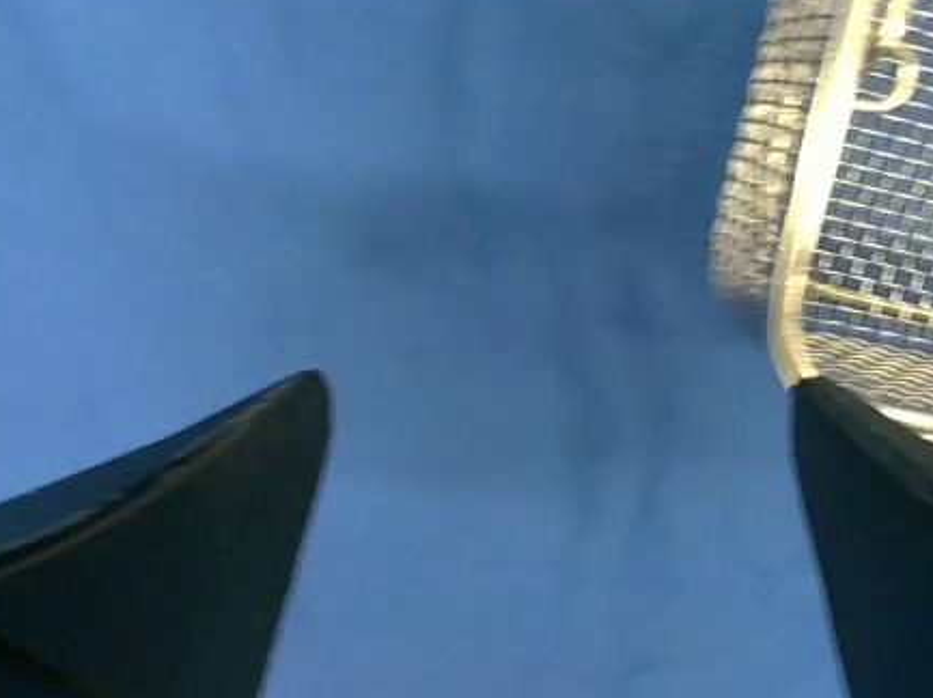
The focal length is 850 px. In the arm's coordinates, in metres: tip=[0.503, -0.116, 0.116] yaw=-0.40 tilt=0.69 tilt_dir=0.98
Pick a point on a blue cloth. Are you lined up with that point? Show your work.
Blue cloth: pixel (339, 70)
Going straight down, the gripper lands at: (524, 286)
Offset right in the picture ~ -0.049 m
Offset up in the picture ~ 0.059 m
Picture right, in the arm's axes = (cos(yaw), sin(yaw)) = (cos(-0.40), sin(-0.40)) = (0.921, -0.389)
Picture up, in the arm's axes = (-sin(yaw), cos(yaw)) = (0.389, 0.921)
Move = offset right * picture right + offset up * picture up = -0.049 * (0.921, -0.389) + 0.059 * (0.389, 0.921) = (-0.022, 0.073) m
Target = tip + move = (0.503, -0.116) + (-0.022, 0.073) = (0.481, -0.043) m
Length of the move = sqrt((-0.022)**2 + 0.073**2) = 0.076 m
Lined up (within 0.02 m)? 0.076 >= 0.02, so no
